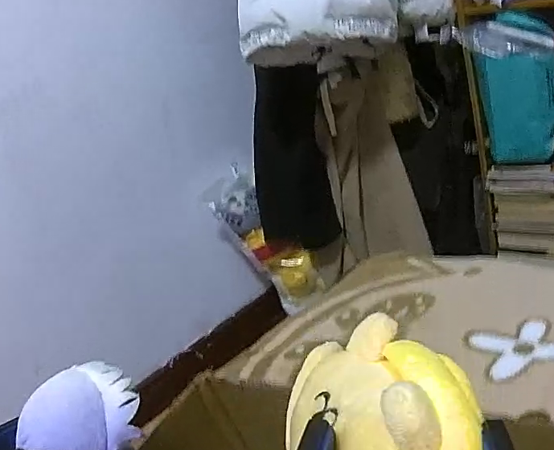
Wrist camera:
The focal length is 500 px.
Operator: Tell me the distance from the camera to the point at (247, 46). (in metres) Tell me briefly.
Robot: Close to 0.9 metres.
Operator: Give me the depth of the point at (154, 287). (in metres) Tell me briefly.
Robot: That's 1.3 metres.
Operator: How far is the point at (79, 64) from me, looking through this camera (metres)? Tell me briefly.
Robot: The camera is 1.1 metres from the point at (79, 64).
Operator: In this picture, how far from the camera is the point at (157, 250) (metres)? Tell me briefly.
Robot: Looks like 1.3 metres.
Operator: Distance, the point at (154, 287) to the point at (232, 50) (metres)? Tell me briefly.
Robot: I get 0.7 metres.
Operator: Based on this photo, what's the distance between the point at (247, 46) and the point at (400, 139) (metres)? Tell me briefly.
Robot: roughly 0.5 metres
